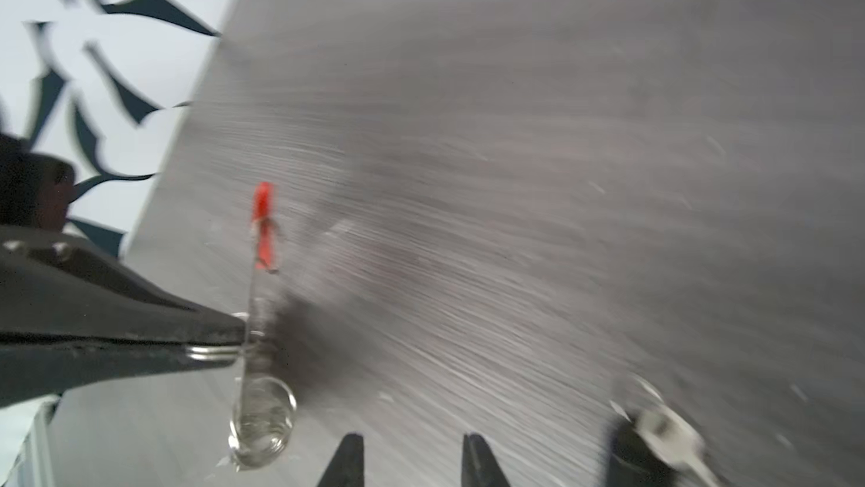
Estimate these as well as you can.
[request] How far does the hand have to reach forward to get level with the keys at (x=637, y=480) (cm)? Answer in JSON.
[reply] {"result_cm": 2.1}
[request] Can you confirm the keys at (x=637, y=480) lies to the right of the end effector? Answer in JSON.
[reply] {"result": true}
